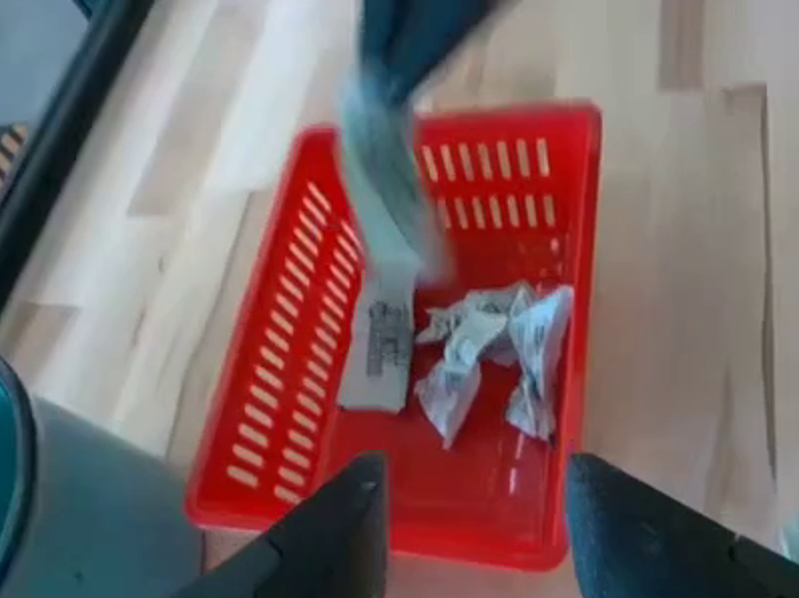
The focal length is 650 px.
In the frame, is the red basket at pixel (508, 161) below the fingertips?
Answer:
No.
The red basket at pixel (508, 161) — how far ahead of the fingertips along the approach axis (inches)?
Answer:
The along-axis distance from the fingertips to the red basket at pixel (508, 161) works out to 6.0in.
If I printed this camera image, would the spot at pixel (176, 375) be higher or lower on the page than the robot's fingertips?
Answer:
The spot at pixel (176, 375) is higher in the camera image.
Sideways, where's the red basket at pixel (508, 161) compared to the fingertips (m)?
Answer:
Taken left-right from the claw, the red basket at pixel (508, 161) is located 0.022m right.
